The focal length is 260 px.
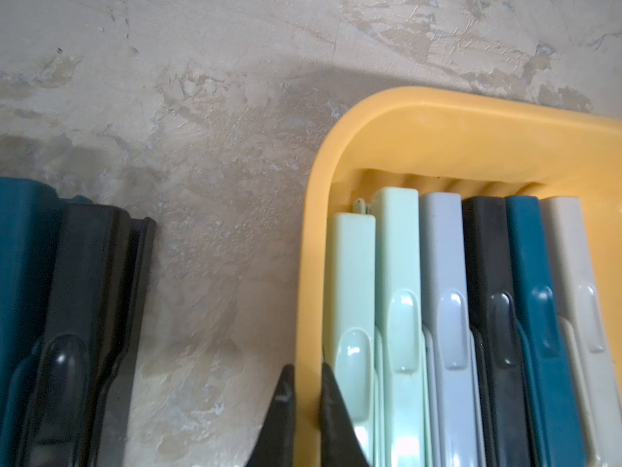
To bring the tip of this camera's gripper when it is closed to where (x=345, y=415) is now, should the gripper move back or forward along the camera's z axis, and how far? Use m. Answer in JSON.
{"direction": "back", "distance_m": 0.025}

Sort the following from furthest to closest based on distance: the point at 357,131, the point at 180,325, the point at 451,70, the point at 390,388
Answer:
the point at 451,70 → the point at 180,325 → the point at 390,388 → the point at 357,131

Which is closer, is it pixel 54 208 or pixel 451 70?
pixel 54 208

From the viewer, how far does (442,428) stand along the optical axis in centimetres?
11.9

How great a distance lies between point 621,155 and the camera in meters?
0.139

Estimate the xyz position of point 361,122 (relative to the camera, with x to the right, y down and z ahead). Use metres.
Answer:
(0.019, -0.039, 0.097)

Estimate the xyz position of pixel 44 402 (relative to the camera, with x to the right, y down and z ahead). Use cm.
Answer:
(-9.6, 5.7, 9.6)

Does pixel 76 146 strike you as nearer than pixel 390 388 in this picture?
No

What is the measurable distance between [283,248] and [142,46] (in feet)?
0.460

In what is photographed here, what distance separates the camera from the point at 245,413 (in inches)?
5.40

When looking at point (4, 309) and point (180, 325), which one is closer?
point (4, 309)

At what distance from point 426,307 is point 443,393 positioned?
3.6cm

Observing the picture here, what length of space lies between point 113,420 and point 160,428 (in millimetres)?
22

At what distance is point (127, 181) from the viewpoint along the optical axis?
0.141m

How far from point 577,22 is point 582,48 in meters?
0.026

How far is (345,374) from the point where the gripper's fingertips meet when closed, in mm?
23

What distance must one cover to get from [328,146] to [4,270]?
128 millimetres

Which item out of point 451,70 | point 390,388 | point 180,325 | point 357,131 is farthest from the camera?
point 451,70

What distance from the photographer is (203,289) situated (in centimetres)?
14.1

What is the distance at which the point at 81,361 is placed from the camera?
0.100 m

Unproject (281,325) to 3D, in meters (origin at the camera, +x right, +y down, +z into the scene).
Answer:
(-0.016, 0.048, 0.147)

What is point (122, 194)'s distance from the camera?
0.140 meters

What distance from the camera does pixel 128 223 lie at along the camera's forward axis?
11.7 cm

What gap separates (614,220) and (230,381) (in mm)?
297

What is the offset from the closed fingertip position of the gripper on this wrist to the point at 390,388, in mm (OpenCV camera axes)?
(35, 16, 20)

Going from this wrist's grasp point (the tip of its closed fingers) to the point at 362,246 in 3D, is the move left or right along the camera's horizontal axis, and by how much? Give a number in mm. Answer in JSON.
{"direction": "right", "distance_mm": 23}

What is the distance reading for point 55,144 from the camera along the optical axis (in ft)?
0.450
